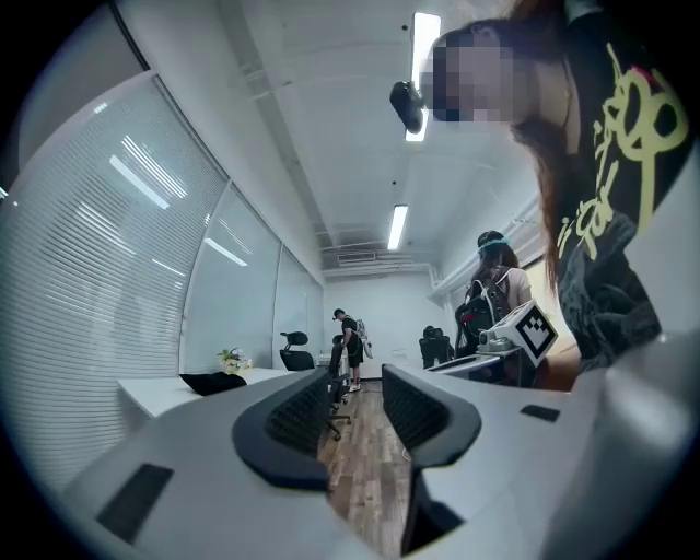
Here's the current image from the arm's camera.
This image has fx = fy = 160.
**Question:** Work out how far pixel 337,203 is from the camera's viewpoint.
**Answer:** ~295.4 cm

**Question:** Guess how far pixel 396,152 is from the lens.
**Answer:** ~197.6 cm

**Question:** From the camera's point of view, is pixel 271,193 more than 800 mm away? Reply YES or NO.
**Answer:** YES

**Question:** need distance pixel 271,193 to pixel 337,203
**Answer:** ~135.7 cm

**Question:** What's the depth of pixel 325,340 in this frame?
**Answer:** ~379.2 cm

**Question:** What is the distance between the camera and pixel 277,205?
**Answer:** ~205.2 cm

